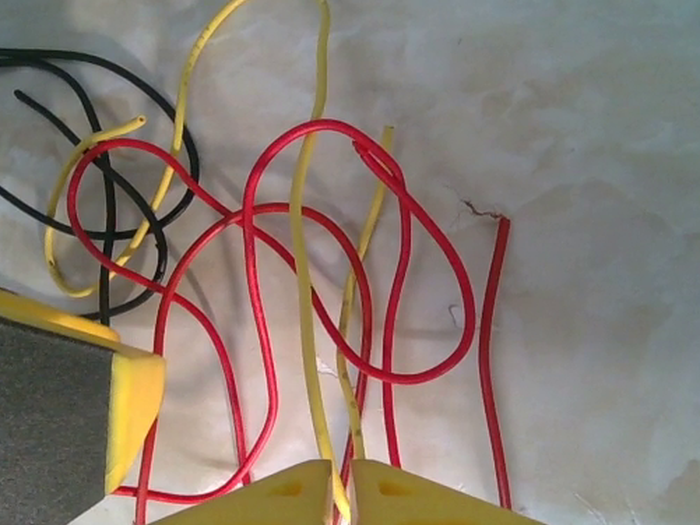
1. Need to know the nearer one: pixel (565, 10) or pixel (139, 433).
pixel (139, 433)
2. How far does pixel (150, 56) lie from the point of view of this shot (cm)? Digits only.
20.8
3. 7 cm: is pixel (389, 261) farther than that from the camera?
yes
